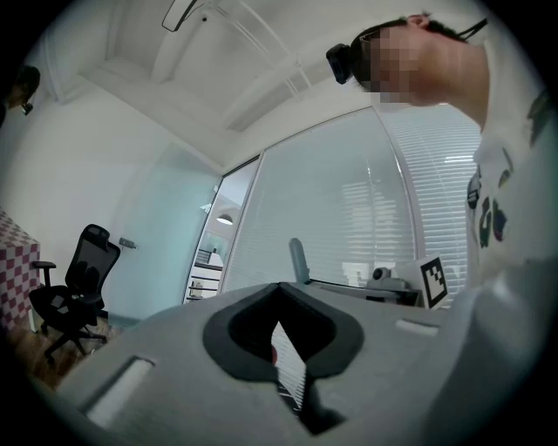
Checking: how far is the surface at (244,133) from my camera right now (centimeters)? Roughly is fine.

222 cm.

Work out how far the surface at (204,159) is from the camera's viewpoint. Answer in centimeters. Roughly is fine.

173 cm.

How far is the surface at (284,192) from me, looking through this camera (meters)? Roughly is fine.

0.90 m.

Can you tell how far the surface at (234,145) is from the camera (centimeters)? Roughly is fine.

222 cm.

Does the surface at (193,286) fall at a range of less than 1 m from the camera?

No.

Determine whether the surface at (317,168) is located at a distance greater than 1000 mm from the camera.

No.

